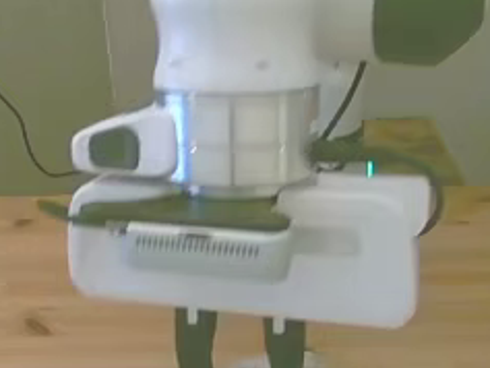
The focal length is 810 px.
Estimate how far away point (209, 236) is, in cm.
45.0
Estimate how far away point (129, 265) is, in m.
0.470
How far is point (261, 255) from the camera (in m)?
0.440
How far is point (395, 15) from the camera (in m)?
0.440
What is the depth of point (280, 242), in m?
0.437
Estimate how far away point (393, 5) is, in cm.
43.7
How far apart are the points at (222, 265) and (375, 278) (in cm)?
8.4
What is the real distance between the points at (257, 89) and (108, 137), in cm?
8.9
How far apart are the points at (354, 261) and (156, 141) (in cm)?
12.1
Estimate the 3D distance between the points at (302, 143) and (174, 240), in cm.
9.2
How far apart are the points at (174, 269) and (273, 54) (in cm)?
13.6
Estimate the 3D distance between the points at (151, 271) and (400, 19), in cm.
19.6
